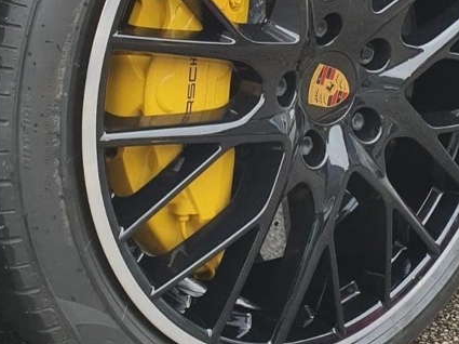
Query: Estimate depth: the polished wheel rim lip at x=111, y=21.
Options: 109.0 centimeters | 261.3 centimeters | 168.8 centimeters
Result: 109.0 centimeters
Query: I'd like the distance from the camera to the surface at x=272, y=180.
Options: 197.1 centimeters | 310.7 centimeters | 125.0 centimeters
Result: 125.0 centimeters
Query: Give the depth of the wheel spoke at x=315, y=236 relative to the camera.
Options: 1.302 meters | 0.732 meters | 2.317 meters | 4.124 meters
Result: 1.302 meters
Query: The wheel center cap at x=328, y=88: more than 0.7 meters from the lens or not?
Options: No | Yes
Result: Yes
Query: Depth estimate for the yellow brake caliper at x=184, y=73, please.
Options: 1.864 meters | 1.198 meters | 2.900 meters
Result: 1.198 meters
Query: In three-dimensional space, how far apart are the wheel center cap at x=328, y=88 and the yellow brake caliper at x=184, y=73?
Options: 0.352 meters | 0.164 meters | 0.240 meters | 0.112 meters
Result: 0.164 meters
